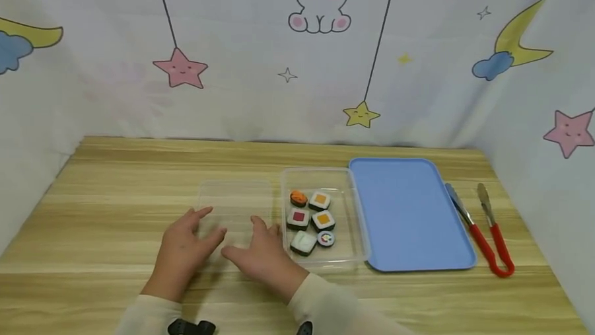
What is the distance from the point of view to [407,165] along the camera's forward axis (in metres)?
0.769

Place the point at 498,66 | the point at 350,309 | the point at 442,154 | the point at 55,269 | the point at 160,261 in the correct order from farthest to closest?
1. the point at 442,154
2. the point at 498,66
3. the point at 55,269
4. the point at 160,261
5. the point at 350,309

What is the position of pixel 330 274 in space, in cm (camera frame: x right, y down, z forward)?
(6.1, 21.4, 59.5)

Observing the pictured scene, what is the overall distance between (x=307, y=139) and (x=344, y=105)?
14.5cm

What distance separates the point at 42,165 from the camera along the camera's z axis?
700 millimetres

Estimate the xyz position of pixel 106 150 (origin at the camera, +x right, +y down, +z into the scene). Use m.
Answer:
(-0.422, -0.042, 0.752)

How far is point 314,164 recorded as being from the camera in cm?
75.2

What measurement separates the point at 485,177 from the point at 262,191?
54.3 centimetres

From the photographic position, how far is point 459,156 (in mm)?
819

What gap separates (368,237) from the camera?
0.626 metres

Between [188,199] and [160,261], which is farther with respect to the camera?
[188,199]

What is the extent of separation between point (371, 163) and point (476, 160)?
29.4 centimetres

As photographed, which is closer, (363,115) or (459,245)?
(459,245)

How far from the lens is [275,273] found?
1.498 ft

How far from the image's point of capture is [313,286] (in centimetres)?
44.9

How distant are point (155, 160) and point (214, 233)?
27.2 cm

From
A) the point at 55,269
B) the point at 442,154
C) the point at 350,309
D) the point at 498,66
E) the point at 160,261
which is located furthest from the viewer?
the point at 442,154

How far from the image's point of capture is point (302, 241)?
60.5 cm

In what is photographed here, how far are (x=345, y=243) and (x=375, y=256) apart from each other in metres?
0.063

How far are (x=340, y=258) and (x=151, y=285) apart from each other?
0.313 m

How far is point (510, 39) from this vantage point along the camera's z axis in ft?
1.982

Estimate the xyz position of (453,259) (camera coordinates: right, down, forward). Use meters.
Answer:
(0.297, 0.195, 0.606)

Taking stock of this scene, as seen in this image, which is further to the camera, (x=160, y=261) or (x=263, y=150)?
(x=263, y=150)
